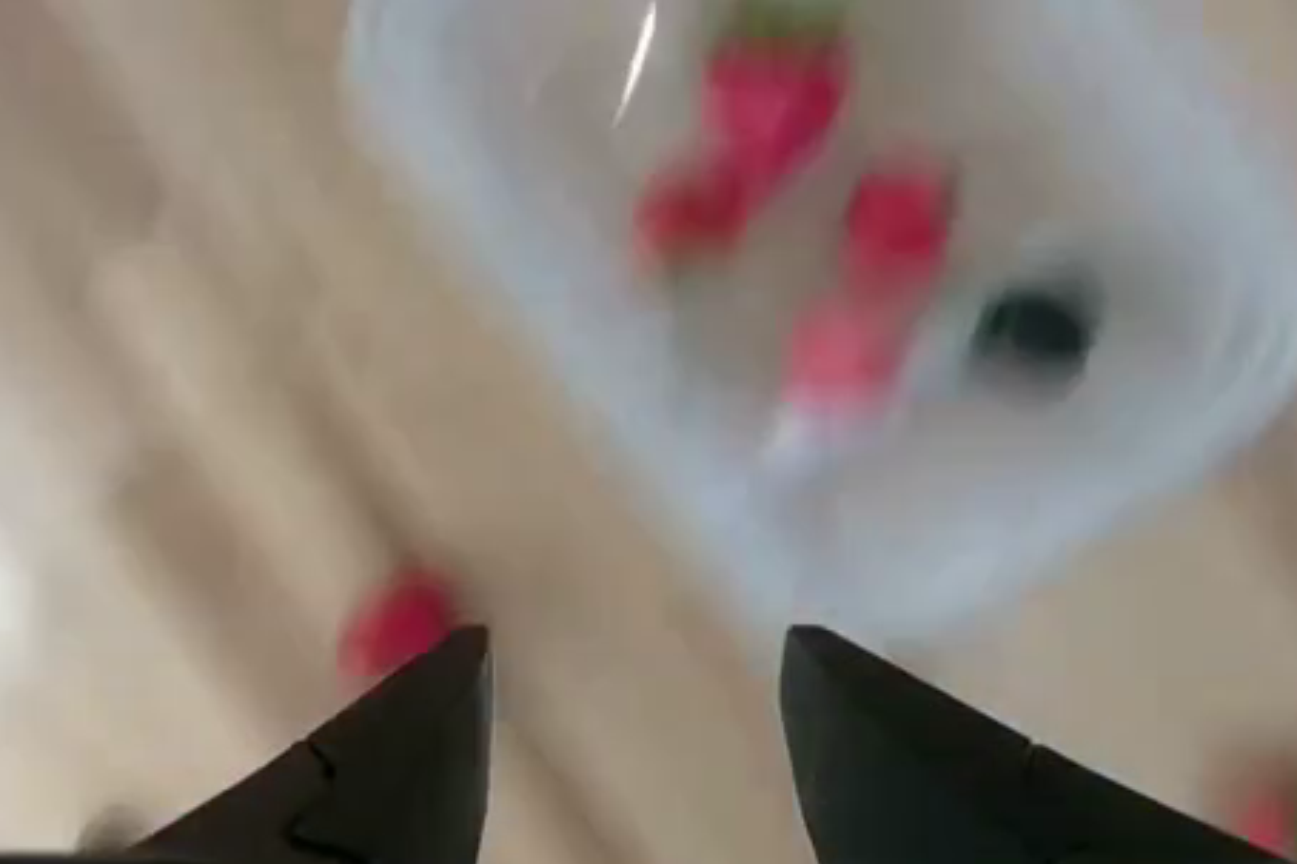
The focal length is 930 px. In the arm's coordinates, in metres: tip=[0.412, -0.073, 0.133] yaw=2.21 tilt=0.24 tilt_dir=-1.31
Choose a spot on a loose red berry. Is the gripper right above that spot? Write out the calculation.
Loose red berry: at (400, 620)
Going straight down, the gripper lands at: (733, 450)
Gap right in the image ≈ -0.091 m
Gap up in the image ≈ -0.051 m
Image right, in the arm's axes = (cos(yaw), sin(yaw)) = (cos(2.21), sin(2.21)) = (-0.597, 0.803)
Image up, in the arm's axes = (-sin(yaw), cos(yaw)) = (-0.803, -0.597)
Move = gap right × image right + gap up × image up = -0.091 × (-0.597, 0.803) + (-0.051) × (-0.803, -0.597) = (0.095, -0.043) m
New position = tip + move = (0.412, -0.073) + (0.095, -0.043) = (0.507, -0.116) m
Distance to move = √(0.095² + (-0.043)²) = 0.104 m
Lined up (within 0.02 m)? 0.104 ≥ 0.02, so no
